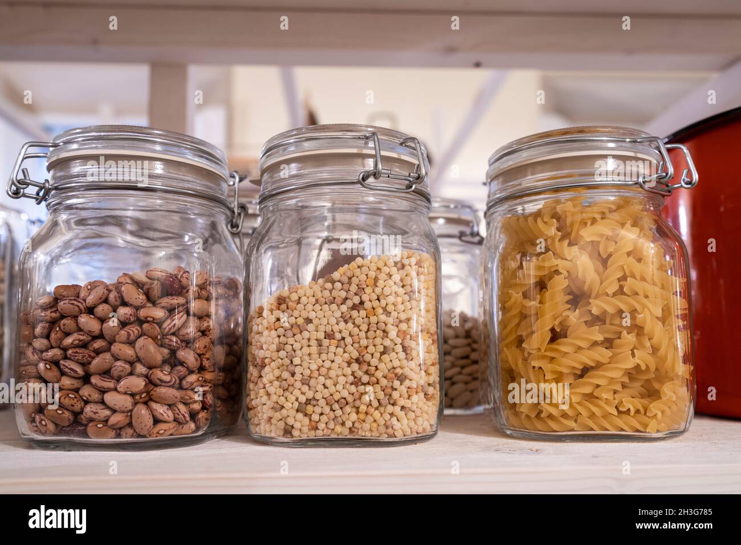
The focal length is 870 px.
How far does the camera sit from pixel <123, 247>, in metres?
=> 0.475 m, roughly.
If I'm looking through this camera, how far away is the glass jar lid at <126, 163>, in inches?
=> I'd say 18.7 in.
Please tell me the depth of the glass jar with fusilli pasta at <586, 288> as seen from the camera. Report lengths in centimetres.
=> Depth: 46.1 cm.
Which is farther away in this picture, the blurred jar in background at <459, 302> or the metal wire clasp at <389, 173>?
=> Farther: the blurred jar in background
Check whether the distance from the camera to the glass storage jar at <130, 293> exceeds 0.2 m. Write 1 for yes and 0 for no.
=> 1
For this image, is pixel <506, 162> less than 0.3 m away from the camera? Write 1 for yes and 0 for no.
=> 0
